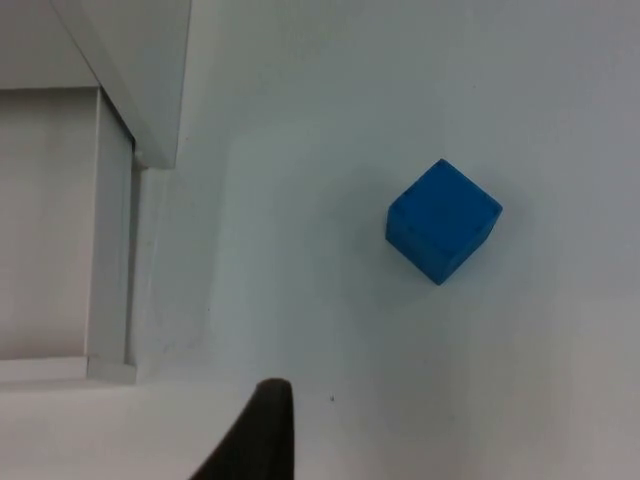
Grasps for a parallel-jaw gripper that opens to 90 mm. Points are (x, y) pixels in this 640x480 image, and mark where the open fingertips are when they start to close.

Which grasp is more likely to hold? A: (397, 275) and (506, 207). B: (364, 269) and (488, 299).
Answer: A

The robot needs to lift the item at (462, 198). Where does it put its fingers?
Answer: [[379, 212], [499, 240]]

